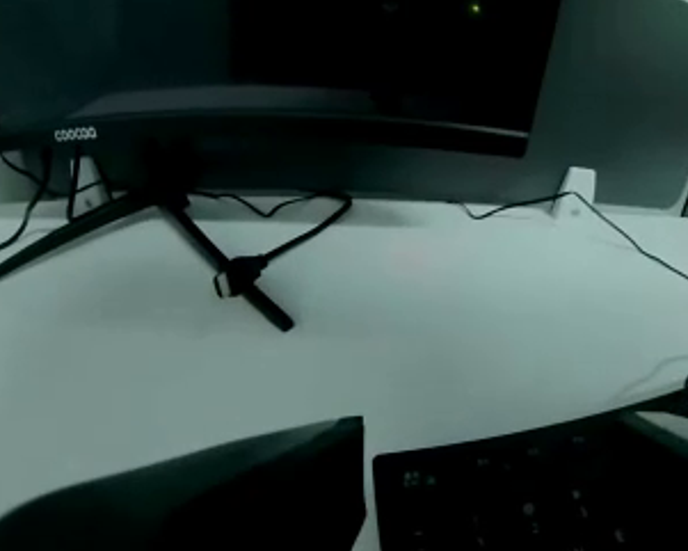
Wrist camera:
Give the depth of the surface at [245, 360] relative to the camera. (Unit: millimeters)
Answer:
around 206 mm
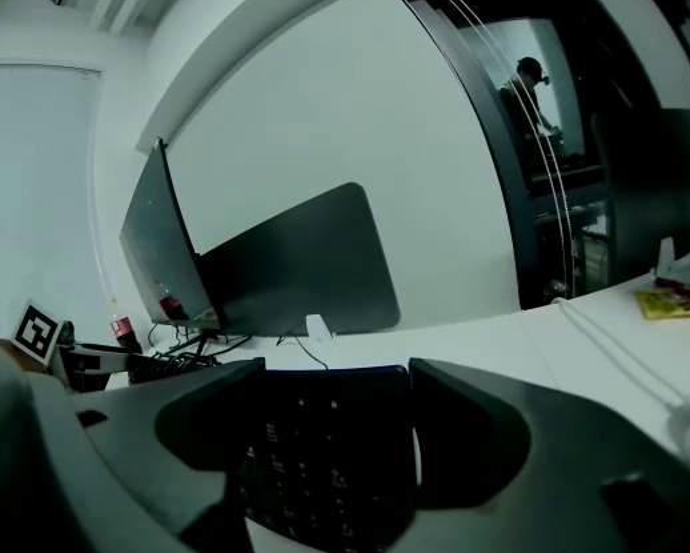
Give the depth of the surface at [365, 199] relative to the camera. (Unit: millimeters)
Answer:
around 274 mm
